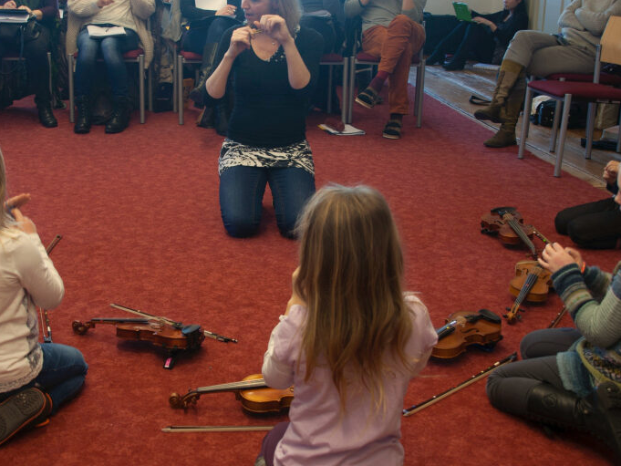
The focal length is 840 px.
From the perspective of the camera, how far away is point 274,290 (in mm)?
2912

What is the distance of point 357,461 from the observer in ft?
5.21

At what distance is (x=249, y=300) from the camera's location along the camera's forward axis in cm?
283

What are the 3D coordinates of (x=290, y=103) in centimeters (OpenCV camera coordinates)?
(-9, -55, 358)

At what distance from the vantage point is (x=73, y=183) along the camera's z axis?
4.11m

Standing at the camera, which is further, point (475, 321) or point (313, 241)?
point (475, 321)

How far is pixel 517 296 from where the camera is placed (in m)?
2.83

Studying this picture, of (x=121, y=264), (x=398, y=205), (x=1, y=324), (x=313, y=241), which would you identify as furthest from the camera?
(x=398, y=205)

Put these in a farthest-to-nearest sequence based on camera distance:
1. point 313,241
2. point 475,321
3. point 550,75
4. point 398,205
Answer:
point 550,75 → point 398,205 → point 475,321 → point 313,241

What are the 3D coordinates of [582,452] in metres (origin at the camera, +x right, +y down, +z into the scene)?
(0.65, 0.52, 2.07)

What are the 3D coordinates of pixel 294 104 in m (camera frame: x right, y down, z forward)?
(-0.07, -0.55, 3.59)

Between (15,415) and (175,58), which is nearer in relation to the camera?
(15,415)

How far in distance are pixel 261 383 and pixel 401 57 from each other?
381cm

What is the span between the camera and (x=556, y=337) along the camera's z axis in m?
2.34

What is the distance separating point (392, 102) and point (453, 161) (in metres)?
0.88

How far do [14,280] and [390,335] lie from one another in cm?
90

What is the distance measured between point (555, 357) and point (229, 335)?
3.11 ft

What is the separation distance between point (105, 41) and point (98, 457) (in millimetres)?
4004

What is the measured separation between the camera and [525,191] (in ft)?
13.9

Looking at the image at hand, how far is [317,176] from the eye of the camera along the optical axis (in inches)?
174

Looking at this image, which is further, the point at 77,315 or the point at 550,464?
the point at 77,315

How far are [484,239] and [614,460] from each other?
5.14 ft

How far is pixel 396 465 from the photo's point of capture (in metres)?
1.64
